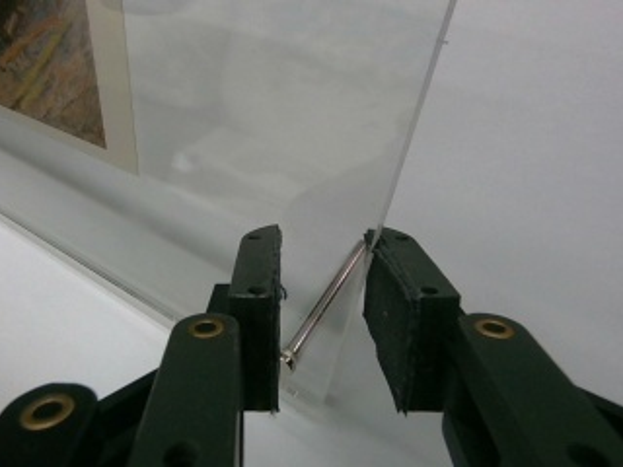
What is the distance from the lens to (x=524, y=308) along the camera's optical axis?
0.161 metres

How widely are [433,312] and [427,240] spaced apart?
10.8cm

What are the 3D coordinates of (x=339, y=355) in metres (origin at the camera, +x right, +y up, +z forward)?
(0.009, -0.040, 0.142)

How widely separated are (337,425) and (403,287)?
0.241 feet

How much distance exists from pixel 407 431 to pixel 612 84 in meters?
0.232

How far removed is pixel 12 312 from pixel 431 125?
213 mm

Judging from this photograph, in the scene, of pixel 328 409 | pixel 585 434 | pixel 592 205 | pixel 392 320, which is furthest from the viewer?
pixel 592 205

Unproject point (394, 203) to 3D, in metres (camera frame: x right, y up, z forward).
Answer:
(0.037, 0.014, 0.195)

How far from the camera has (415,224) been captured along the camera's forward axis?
0.610ft

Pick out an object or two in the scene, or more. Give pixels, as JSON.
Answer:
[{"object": "pin", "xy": [328, 300]}]

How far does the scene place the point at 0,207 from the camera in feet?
0.647

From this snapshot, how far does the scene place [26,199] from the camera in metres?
0.201

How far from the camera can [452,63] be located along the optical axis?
26.1 centimetres

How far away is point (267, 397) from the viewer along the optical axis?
3.17 inches

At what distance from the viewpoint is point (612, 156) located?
0.696 ft

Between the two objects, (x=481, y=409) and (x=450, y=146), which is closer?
(x=481, y=409)

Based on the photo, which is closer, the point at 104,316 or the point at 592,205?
the point at 104,316

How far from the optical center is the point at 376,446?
13.1 centimetres
